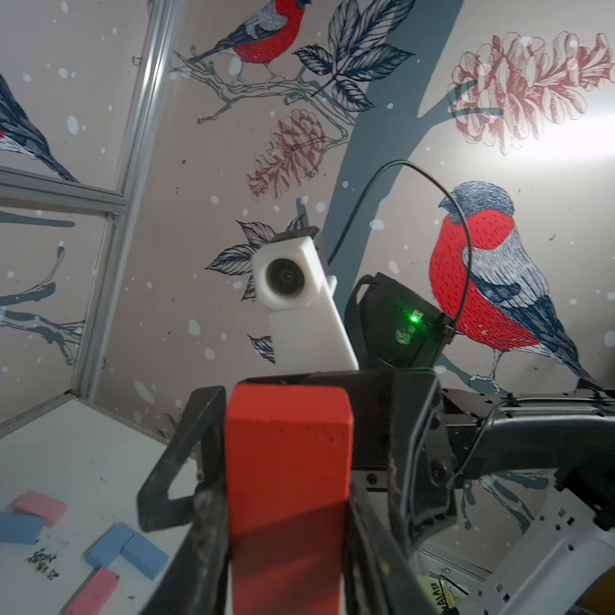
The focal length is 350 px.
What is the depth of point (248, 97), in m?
0.633
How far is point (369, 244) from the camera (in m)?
0.619
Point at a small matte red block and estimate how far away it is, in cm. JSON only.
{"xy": [289, 426], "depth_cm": 7.7}
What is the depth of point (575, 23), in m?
0.508
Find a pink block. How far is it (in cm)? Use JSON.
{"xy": [36, 505], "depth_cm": 49.6}
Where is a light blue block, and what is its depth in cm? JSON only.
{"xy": [104, 552], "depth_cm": 47.1}
